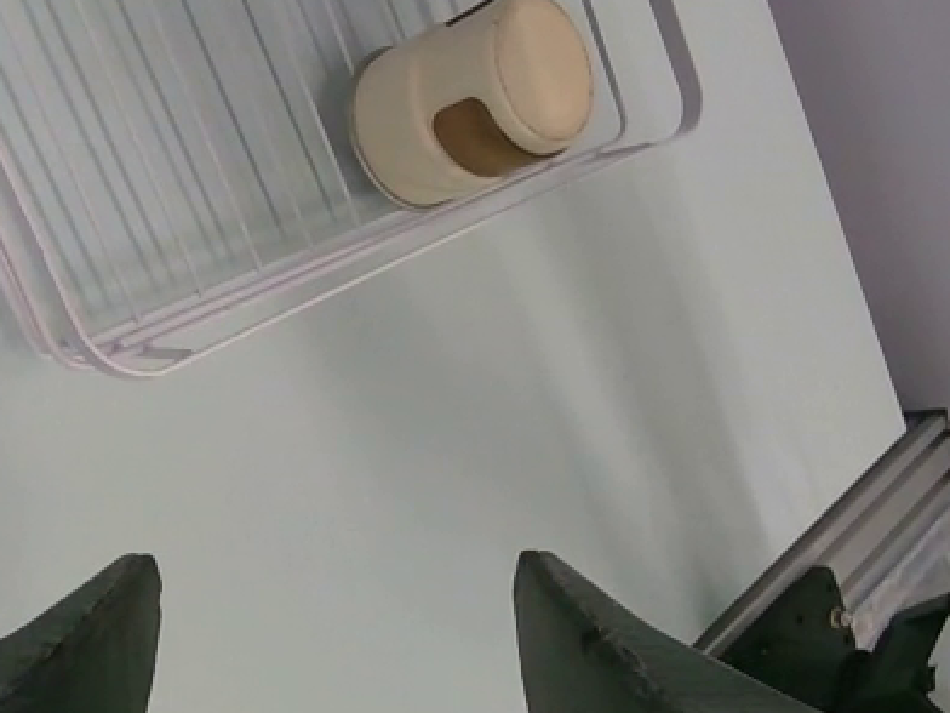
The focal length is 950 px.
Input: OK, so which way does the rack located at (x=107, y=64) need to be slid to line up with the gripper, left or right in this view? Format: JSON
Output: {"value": "right"}
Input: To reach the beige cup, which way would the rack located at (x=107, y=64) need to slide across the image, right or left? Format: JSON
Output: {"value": "right"}
